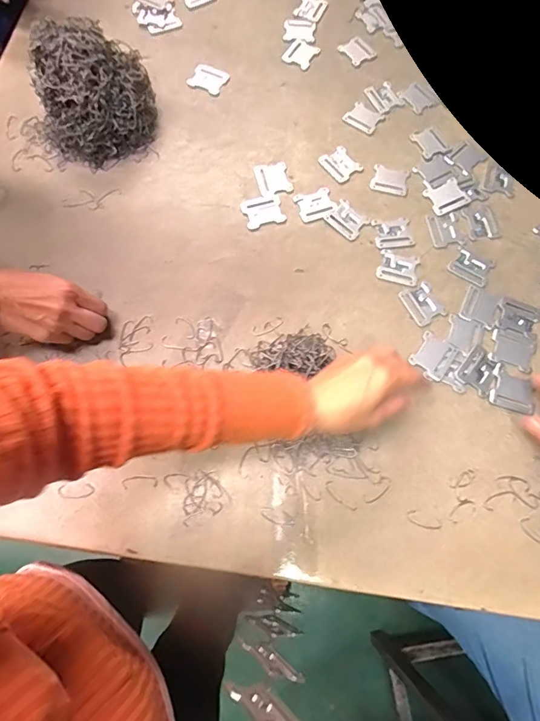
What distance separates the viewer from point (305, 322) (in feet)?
1.684

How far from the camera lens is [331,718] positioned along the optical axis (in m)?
1.075

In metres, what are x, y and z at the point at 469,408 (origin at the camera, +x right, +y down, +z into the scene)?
(0.230, 0.055, 0.479)

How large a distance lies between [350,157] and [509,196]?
23.0cm

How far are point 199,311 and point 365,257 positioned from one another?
227mm

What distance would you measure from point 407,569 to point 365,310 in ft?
0.959

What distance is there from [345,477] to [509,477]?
0.180 metres

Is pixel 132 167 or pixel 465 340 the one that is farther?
pixel 132 167

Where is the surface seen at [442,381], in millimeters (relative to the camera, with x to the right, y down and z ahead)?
(202, 24, 487)

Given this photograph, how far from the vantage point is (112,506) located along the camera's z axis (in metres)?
0.441

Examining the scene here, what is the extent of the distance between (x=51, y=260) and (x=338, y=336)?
1.242 feet

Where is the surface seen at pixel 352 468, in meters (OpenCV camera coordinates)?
(0.090, 0.118, 0.457)

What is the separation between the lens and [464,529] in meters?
0.440

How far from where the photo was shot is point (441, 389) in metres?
0.485

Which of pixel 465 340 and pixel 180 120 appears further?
pixel 180 120

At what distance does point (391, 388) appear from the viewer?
1.240 feet

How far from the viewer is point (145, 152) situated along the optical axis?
1.977ft

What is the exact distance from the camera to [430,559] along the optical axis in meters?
0.431

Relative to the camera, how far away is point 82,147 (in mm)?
568

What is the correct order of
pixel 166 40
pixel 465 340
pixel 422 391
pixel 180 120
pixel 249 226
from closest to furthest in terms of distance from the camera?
pixel 422 391 < pixel 465 340 < pixel 249 226 < pixel 180 120 < pixel 166 40

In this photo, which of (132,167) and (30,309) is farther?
(132,167)

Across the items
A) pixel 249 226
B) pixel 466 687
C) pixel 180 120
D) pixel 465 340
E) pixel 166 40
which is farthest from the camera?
pixel 466 687

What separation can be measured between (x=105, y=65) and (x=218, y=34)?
265mm
